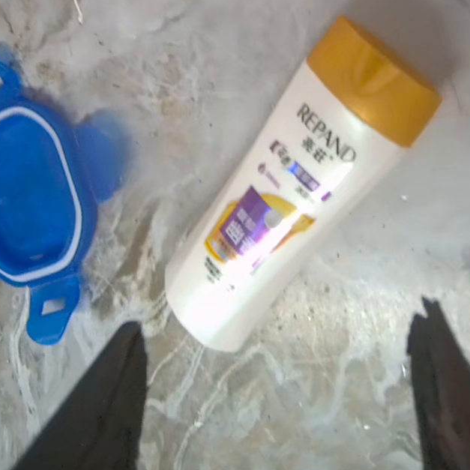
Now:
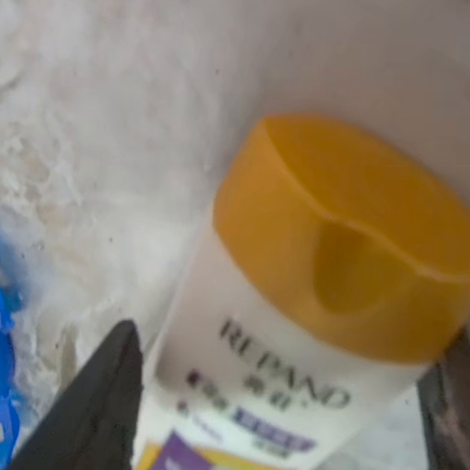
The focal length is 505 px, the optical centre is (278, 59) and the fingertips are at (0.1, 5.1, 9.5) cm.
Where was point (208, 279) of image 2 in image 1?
[298, 87]
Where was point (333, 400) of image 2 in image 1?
[346, 156]
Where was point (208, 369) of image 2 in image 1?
[283, 138]
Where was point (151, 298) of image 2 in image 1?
[225, 167]
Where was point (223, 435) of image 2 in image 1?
[281, 182]
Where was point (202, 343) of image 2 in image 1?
[284, 123]
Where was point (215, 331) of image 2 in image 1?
[294, 113]
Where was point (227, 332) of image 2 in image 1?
[301, 111]
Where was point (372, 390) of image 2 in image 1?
[369, 152]
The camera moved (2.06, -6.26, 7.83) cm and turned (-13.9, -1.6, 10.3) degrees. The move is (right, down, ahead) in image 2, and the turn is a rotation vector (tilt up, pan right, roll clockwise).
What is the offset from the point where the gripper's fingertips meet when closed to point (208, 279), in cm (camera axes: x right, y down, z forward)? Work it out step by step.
Match in image 1: (298, 87)
Lens distortion: small
With the camera's turn undone = (298, 87) rotated by (13.9, 1.6, -10.3) degrees = (306, -41)
Parallax in y = -41 − 279 = -320 px
Pixels from centre = -41 − 59 = -100 px
Depth = (focal length × move down − pixels from centre × move ahead) ÷ parallax = (505 × (-6.26) − (-100) × 7.83) ÷ (-320) = (-3161.3 − (-783)) ÷ (-320) = -2378.3 ÷ (-320) = 7.4 cm
Right of the camera ≈ -1.0 cm
Down from the camera ≈ 3.0 cm
Offset = (right, down, depth) − fingertips = (-1.0, 3.0, 7.4) − (0.1, 5.1, 9.5) = (-1.1, -2.1, -2.1) cm
Between the fingers? no
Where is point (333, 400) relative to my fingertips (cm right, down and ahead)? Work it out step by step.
Match in image 1: (346, 156)
Lens distortion: small
With the camera's turn undone = (346, 156) rotated by (13.9, 1.6, -10.3) degrees = (365, 18)
Parallax in y = 18 − 400 = -382 px
Pixels from centre = 18 − 59 = -41 px
Depth = (focal length × move down − pixels from centre × move ahead) ÷ parallax = (505 × (-6.26) − (-41) × 7.83) ÷ (-382) = (-3161.3 − (-321.03)) ÷ (-382) = -2840.27 ÷ (-382) = 7.4 cm
Right of the camera ≈ 0.8 cm
Down from the camera ≈ 4.7 cm
Offset = (right, down, depth) − fingertips = (0.8, 4.7, 7.4) − (0.1, 5.1, 9.5) = (0.7, -0.4, -2.1) cm
Between the fingers? maybe
